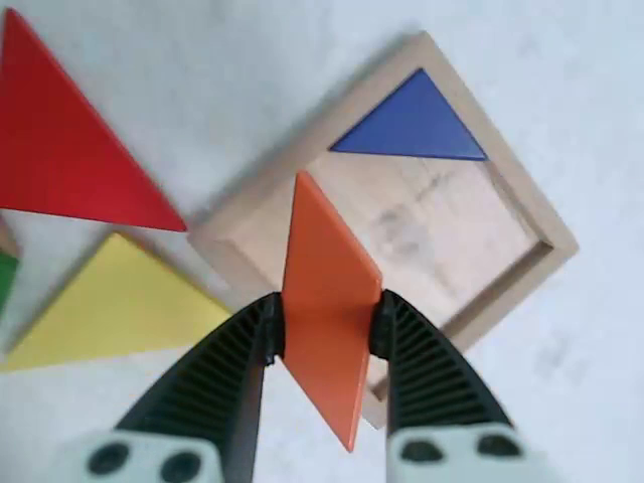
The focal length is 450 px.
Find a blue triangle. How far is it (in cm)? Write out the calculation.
Pixel: (414, 125)
Endpoints: (408, 155), (413, 73)
Size in the image = √((413 − 408)² + (155 − 73)²) = 82 px
Physical size ≈ 3.2 cm
Distance from the camera = focal length × physical size / size in the image = 450 × 3.2 / 82 = 17.6 cm
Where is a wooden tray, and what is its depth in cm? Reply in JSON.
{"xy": [504, 162], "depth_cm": 19.5}
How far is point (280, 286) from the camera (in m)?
0.19
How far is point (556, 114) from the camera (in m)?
0.21
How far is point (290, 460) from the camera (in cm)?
21.3
